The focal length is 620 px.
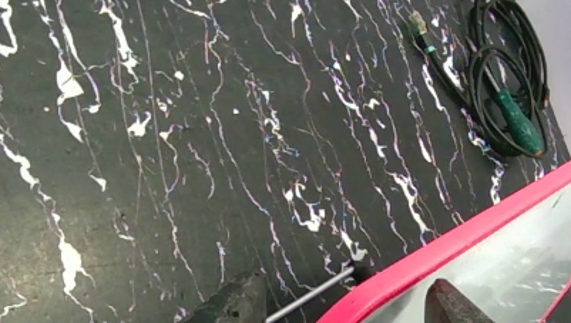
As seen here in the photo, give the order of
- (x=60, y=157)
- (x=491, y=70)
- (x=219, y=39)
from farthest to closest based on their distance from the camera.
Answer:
(x=491, y=70) > (x=219, y=39) > (x=60, y=157)

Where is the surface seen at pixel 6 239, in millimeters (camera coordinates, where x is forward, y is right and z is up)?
(335, -145, -42)

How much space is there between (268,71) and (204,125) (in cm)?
8.7

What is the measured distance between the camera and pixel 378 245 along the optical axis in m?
0.520

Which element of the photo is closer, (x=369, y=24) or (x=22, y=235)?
(x=22, y=235)

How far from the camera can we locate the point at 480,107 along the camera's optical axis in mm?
691

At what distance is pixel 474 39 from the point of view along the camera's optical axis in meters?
0.749

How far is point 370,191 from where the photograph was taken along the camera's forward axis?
538 millimetres

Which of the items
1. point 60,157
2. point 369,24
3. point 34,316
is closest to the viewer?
point 34,316

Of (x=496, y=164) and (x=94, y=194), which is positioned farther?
(x=496, y=164)

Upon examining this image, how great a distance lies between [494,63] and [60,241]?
596 mm

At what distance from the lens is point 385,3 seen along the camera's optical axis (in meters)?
0.643

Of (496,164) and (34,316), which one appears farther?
(496,164)

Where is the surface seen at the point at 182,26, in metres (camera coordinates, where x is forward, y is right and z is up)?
(0.460, -0.072, 0.096)

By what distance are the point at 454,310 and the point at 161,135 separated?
331 mm

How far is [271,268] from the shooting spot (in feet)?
1.446

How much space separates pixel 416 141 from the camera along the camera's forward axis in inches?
23.79

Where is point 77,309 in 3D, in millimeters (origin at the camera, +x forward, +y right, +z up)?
(346, -113, -82)

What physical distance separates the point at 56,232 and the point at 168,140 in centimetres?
10.0

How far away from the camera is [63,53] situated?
39.2cm

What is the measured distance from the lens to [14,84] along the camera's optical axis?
0.367m

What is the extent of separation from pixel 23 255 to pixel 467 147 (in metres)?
0.475

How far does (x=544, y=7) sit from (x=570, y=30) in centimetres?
5.1
